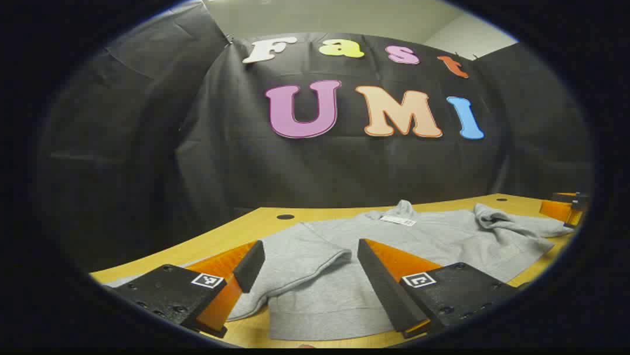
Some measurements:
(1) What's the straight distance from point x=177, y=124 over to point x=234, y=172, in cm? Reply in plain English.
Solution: It's about 37.0 centimetres.
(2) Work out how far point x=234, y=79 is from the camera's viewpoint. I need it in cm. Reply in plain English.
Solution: Close to 67.7 centimetres.
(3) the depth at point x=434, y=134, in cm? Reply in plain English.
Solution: Roughly 65.3 centimetres from the viewpoint.
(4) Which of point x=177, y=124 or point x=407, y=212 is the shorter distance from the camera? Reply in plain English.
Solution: Point x=407, y=212, I think.
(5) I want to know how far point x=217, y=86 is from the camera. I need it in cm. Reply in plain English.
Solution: That's 67.6 centimetres.
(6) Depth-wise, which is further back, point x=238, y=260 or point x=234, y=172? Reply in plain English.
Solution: It's point x=234, y=172.
